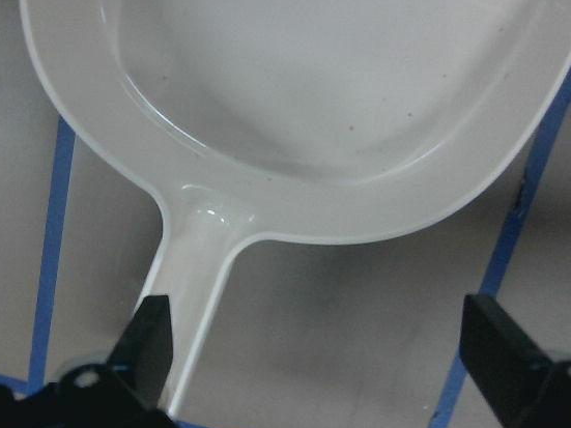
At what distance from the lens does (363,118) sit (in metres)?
0.242

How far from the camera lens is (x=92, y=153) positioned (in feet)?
0.840

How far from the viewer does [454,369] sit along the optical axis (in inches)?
10.59

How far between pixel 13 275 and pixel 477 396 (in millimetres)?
272

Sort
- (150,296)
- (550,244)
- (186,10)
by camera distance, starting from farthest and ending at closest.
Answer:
1. (550,244)
2. (186,10)
3. (150,296)

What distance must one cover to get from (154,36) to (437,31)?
0.139 m

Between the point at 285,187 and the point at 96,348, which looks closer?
the point at 285,187

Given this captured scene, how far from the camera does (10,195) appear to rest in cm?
26.3

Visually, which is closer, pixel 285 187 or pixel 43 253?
pixel 285 187

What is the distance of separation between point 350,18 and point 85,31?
12.9 centimetres

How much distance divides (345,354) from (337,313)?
0.97 inches

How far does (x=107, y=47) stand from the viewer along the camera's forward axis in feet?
0.766

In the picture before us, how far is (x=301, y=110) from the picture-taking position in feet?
0.787

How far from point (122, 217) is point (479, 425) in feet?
0.760

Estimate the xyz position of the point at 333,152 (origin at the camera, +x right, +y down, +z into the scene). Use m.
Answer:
(0.024, -0.031, 0.245)

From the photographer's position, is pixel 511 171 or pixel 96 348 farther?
pixel 96 348

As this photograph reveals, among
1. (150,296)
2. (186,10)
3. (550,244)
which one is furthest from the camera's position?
(550,244)

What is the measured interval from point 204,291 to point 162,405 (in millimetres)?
60

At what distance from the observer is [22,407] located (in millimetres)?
92

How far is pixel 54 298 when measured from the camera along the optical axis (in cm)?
27.3

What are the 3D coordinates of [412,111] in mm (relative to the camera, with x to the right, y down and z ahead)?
(64, -52, 242)

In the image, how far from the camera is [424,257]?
0.851ft

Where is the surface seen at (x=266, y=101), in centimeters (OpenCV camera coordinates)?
(-0.9, -5.7, 23.9)
